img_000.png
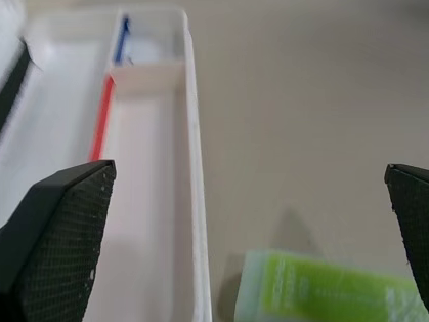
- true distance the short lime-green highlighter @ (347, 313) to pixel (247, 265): 32mm
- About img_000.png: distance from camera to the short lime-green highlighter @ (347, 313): 114mm
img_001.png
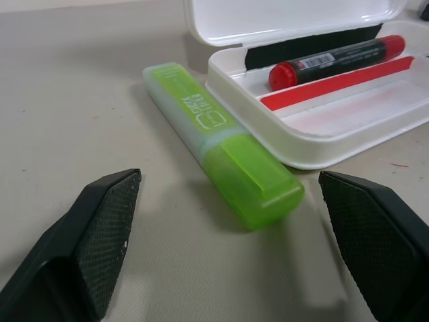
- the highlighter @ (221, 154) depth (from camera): 106mm
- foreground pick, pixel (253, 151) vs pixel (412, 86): Pixel (253, 151)
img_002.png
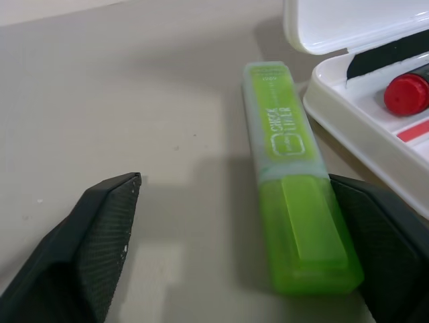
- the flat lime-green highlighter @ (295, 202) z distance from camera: 83mm
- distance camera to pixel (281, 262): 75mm
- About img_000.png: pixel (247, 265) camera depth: 128mm
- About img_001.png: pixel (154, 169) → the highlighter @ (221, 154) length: 32mm
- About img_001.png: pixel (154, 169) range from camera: 116mm
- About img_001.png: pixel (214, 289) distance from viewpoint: 81mm
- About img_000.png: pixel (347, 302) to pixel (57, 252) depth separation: 46mm
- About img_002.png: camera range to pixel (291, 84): 125mm
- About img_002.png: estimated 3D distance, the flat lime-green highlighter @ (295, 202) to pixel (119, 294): 62mm
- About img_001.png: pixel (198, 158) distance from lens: 115mm
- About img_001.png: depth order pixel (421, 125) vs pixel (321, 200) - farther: Pixel (421, 125)
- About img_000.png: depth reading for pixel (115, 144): 162mm
